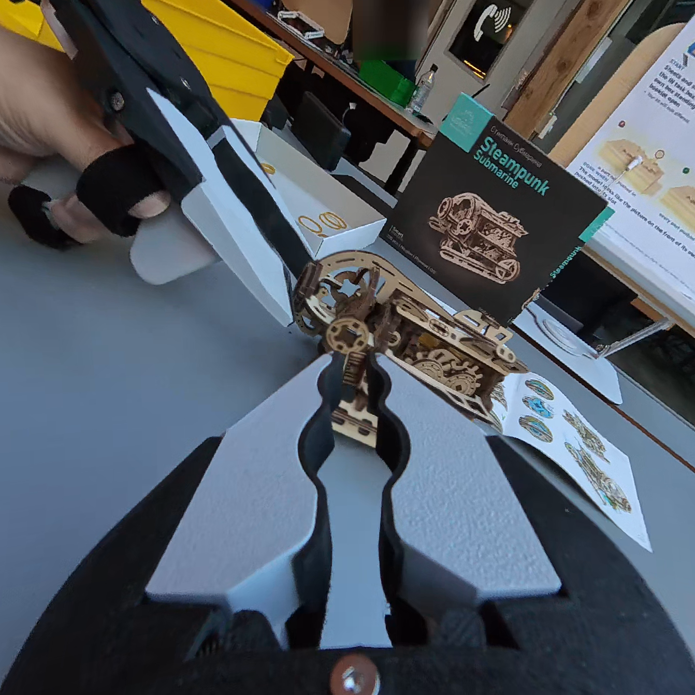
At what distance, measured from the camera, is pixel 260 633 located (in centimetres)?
5.4

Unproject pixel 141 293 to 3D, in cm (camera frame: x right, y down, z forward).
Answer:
(-11.8, -2.9, 25.1)

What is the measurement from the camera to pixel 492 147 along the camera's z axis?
457 mm

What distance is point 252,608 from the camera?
0.061 meters

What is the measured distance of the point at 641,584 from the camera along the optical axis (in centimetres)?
5.9

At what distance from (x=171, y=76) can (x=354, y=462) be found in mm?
200

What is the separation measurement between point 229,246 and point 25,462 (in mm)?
111

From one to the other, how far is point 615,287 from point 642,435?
937 mm

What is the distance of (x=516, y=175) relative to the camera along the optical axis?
455 millimetres

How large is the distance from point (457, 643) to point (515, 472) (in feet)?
0.127

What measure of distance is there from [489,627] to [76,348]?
0.209 metres

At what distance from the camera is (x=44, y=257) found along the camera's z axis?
0.236m

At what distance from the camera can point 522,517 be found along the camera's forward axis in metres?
0.072

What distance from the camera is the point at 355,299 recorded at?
0.219 metres

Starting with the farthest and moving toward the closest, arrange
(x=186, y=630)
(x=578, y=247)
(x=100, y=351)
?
(x=578, y=247)
(x=100, y=351)
(x=186, y=630)

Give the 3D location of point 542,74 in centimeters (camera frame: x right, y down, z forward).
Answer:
(107.4, -145.7, 241.5)

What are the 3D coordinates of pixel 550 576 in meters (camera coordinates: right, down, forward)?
(0.032, 0.036, 0.061)

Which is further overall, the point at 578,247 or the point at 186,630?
the point at 578,247

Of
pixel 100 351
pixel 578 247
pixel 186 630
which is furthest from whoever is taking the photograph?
pixel 578 247

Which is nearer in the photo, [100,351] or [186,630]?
[186,630]

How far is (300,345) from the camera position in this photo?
290mm

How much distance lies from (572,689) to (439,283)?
508 millimetres
